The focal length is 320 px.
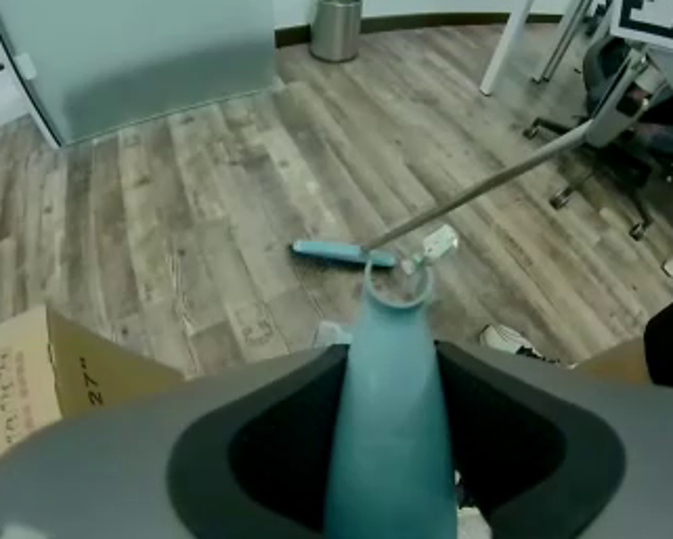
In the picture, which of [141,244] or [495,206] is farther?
[495,206]

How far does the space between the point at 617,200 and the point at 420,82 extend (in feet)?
3.438

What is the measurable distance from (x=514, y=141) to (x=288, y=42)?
46.95 inches

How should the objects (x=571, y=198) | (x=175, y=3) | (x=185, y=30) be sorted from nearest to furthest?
(x=175, y=3), (x=185, y=30), (x=571, y=198)

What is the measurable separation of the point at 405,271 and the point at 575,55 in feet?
7.715

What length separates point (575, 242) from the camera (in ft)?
2.965

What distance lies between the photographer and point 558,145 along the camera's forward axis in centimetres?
27.8

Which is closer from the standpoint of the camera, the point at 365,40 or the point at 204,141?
the point at 204,141

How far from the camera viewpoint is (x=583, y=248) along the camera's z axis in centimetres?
89.5

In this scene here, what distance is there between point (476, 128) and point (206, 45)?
1105 mm

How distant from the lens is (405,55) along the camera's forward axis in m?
1.347

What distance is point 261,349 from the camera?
758mm

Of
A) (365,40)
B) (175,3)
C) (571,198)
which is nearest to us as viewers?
(175,3)

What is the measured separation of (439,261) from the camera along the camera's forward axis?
866mm

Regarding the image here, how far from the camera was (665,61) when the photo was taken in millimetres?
124

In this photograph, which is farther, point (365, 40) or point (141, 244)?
point (365, 40)

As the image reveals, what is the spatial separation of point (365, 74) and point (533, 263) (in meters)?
1.077

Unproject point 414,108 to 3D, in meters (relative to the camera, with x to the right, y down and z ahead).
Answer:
(0.313, -0.664, 1.155)

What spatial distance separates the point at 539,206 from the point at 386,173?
57.2 centimetres

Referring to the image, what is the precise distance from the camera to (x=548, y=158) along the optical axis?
0.975ft

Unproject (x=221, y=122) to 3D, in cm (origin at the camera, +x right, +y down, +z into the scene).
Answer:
(-44.3, -52.0, 106.3)

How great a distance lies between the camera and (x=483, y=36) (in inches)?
61.18

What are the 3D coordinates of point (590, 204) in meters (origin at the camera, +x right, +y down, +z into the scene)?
(0.989, -0.210, 0.978)
